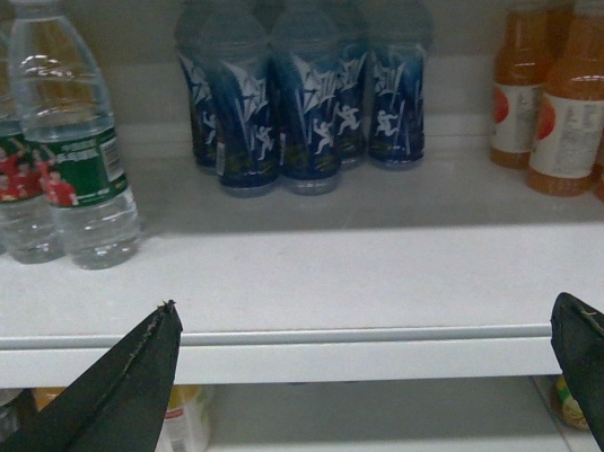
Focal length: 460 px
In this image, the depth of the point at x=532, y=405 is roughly 588 mm.
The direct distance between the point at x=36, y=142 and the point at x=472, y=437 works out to 566 mm.
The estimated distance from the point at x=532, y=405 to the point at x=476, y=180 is 319 mm.
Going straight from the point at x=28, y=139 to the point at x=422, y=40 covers 378 mm.
